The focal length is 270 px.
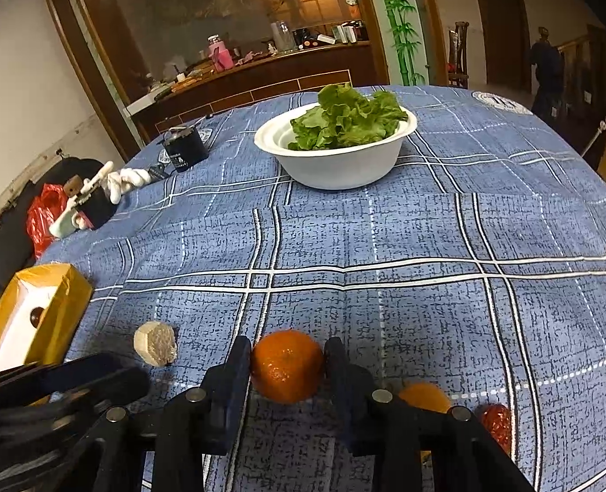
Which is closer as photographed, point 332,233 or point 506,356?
point 506,356

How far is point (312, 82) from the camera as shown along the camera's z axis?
3.007 ft

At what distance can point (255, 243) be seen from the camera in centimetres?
20.8

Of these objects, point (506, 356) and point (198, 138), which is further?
point (198, 138)

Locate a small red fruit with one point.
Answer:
(496, 423)

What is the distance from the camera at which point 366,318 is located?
0.463ft

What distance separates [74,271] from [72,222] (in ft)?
0.74

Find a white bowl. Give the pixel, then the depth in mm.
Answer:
(342, 164), 193 mm

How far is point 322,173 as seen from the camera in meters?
0.21

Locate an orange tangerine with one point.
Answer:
(286, 364)

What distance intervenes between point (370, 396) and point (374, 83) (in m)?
1.09

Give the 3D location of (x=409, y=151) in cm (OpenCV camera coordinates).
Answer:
(11.2, -10.2, 25.8)

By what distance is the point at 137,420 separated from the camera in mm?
56

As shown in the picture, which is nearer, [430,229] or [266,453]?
[266,453]

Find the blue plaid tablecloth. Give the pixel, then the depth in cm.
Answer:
(421, 233), 17.7 cm

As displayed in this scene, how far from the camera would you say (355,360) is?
125mm

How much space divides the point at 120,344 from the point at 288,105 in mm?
444

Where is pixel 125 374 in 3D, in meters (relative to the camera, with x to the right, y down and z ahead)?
(-0.090, 0.064, 0.104)

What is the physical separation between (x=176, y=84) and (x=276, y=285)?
125.0 cm

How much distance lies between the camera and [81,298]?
0.20 metres

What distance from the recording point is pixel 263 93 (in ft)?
3.17
